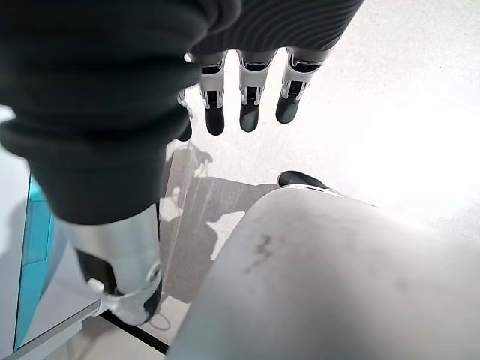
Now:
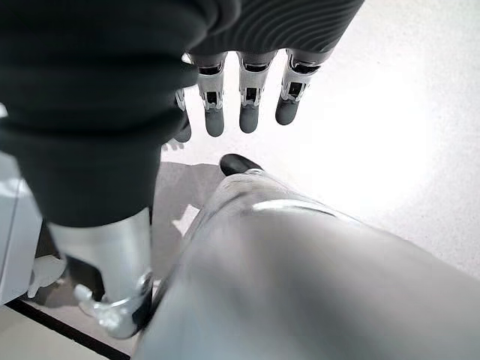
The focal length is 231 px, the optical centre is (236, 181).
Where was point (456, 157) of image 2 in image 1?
out of view
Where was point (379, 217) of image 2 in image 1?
[469, 231]
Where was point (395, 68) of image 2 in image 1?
[469, 68]
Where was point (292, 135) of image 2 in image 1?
[355, 148]
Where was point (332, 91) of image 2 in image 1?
[397, 99]
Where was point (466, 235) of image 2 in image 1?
out of view
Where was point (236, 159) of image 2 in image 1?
[297, 176]
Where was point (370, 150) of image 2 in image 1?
[449, 157]
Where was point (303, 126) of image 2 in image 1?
[367, 138]
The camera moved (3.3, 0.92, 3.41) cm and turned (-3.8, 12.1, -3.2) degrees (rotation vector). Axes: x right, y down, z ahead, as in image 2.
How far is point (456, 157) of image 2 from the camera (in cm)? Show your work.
In image 1: out of view, so can't triangulate
Estimated depth ≈ 58.2 cm
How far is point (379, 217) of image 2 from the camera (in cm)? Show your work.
In image 1: (469, 231)
Lens distortion: small
Corrected for the turn = (469, 231) rotated by (3.8, -12.1, 3.2) degrees = (383, 218)
Shift in x = 383 - 379 = 4 px, too small to triangulate
Estimated depth ≈ 62.1 cm
